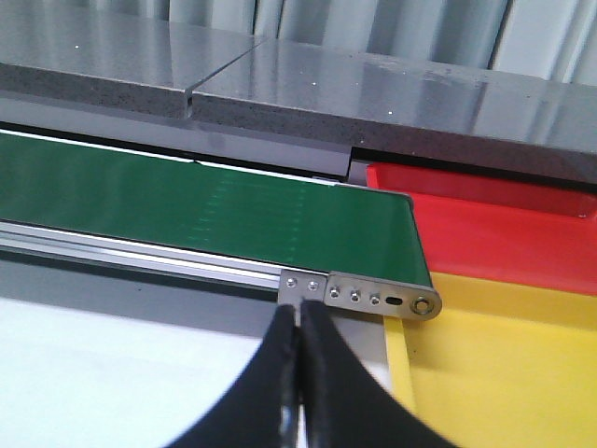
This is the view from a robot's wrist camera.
Question: Sideways move to line up with the yellow tray at [498, 372], please.
A. left by 14.9 cm B. right by 14.9 cm
Answer: B

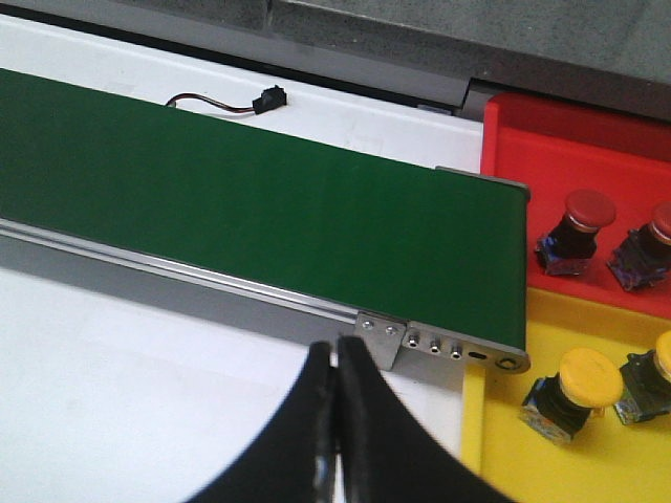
Question: Sideways move to line up with the yellow button at [590, 381], please.
A. right by 15.0 cm B. left by 15.0 cm
Answer: A

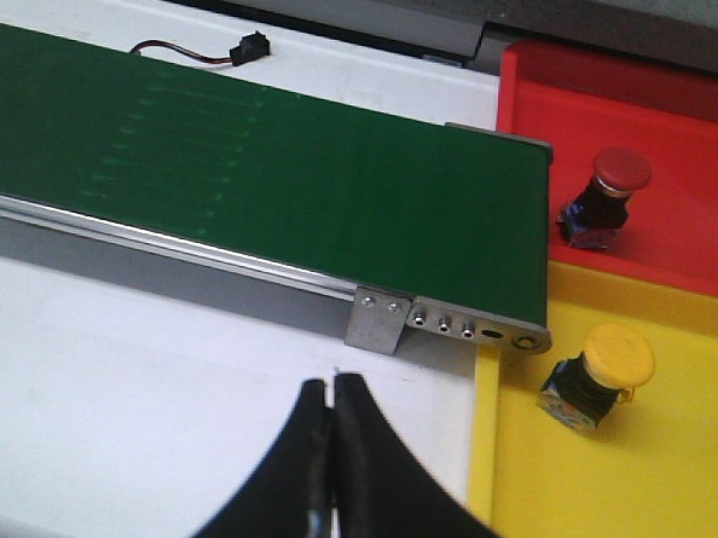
Question: Sideways move to line up with the red button at [623, 168], please.
A. right by 19.2 cm B. left by 19.2 cm
Answer: A

